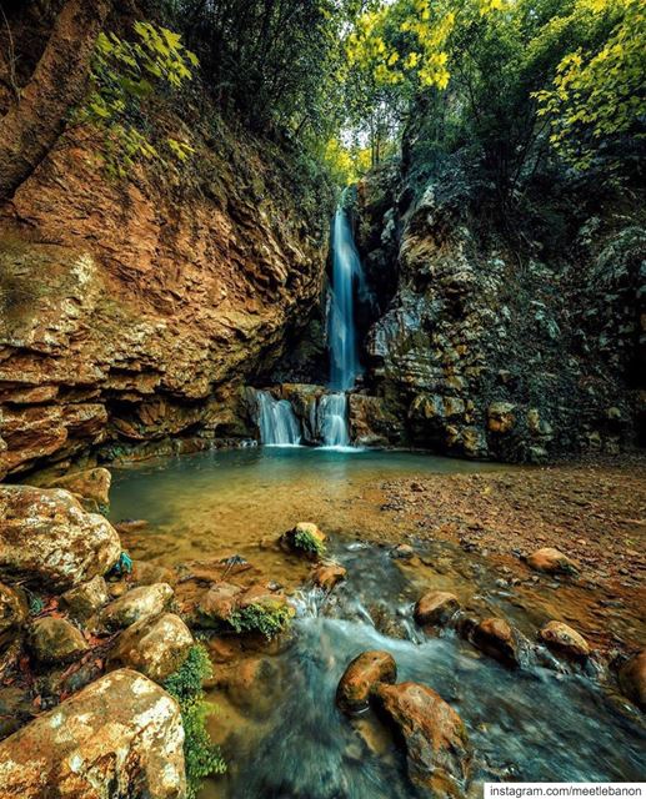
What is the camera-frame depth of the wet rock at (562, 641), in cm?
223.6
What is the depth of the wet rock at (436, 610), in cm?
260.5
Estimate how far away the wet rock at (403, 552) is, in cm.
352.7
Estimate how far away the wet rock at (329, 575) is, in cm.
308.4
